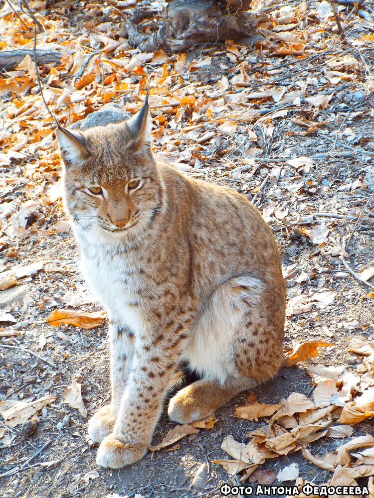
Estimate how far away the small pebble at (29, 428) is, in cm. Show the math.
Edge pixels: (29, 419), (29, 437)
Actual size ≈ 13.6 cm
Apparent size = 437 - 419 = 18 px
Focal length ≈ 520 px
Distance from the camera = focal length · actual size / apparent size = 520 · 13.6 / 18 = 392.9 cm
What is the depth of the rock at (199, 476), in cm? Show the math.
Edge pixels: (205, 462), (196, 489)
Actual size ≈ 18.5 cm
Apparent size = √((205 - 196)² + (489 - 462)²) = 28 px
Distance from the camera = focal length · actual size / apparent size = 520 · 18.5 / 28 = 343.6 cm
